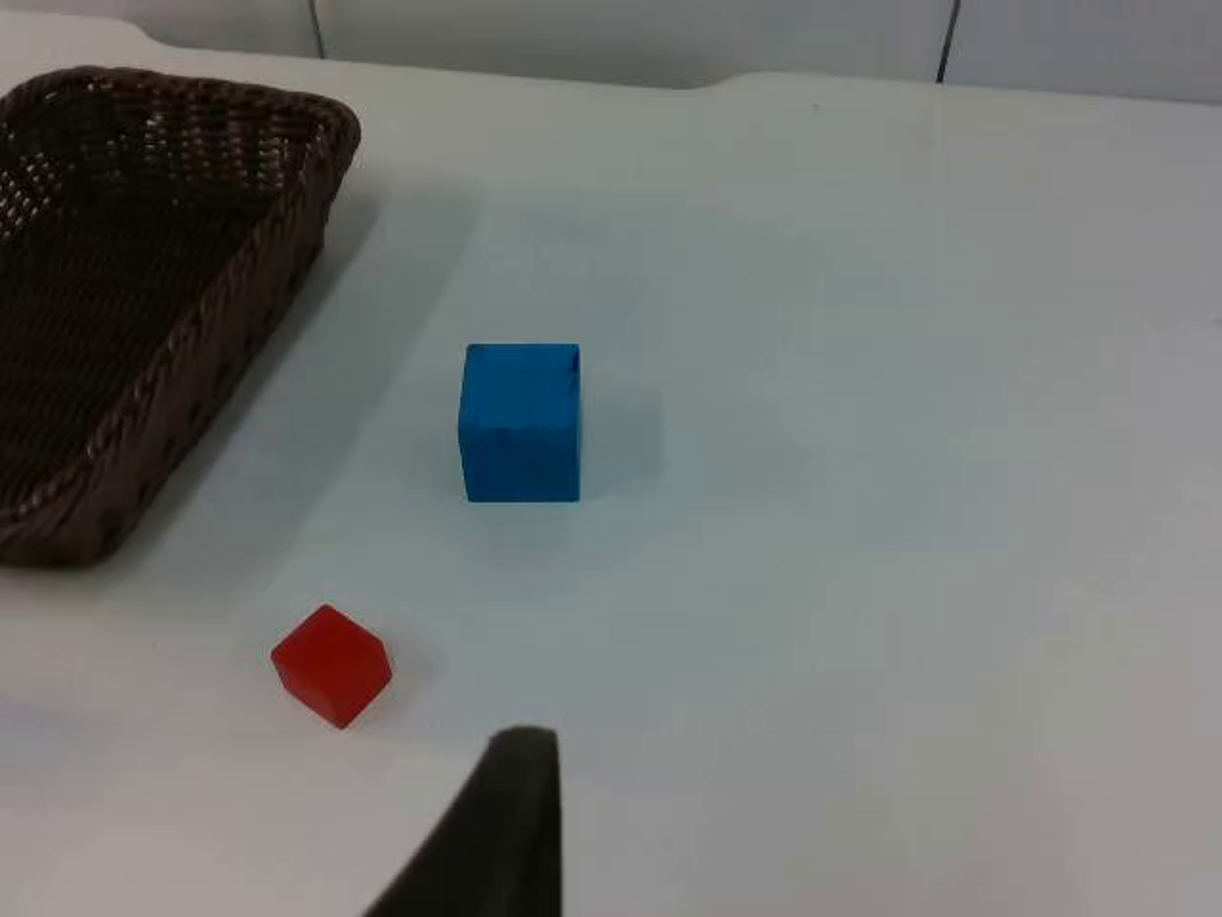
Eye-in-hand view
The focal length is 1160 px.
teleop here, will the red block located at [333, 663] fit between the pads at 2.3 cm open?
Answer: no
